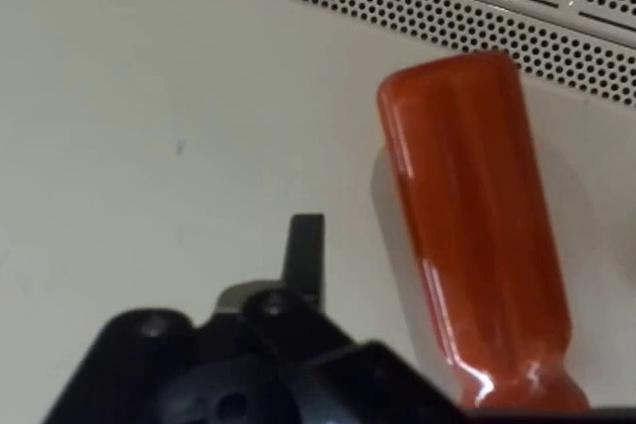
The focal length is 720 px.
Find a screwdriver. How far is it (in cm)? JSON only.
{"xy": [480, 233], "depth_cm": 14.2}
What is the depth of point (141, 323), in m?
0.110
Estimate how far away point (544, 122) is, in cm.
15.7
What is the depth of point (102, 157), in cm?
18.2
